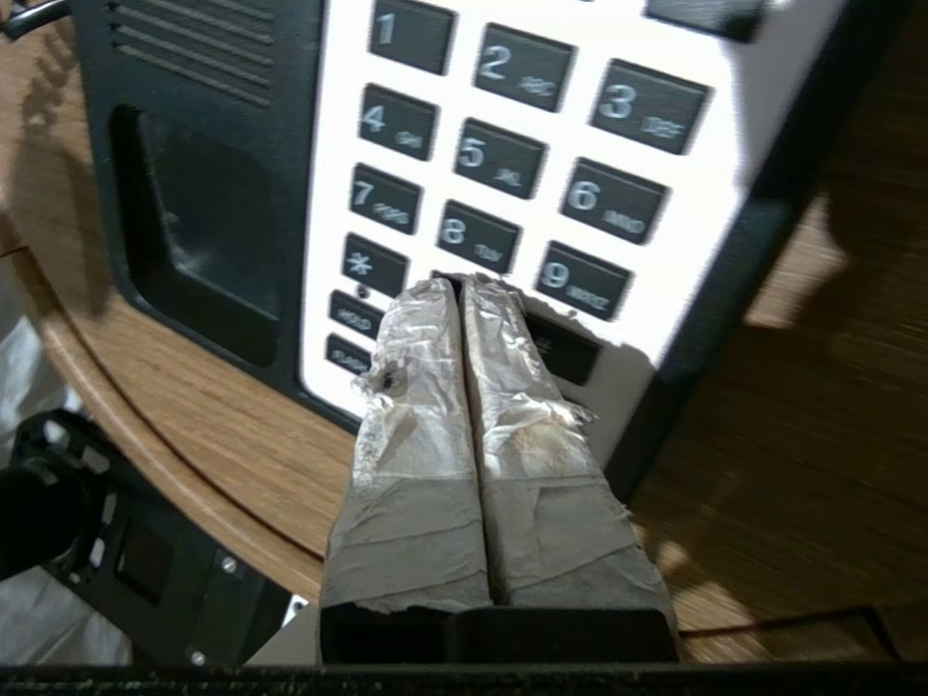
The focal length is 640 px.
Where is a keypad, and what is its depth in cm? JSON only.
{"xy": [497, 160], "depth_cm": 10.0}
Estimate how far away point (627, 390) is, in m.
0.111
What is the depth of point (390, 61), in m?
0.100
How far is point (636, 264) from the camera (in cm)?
9.8
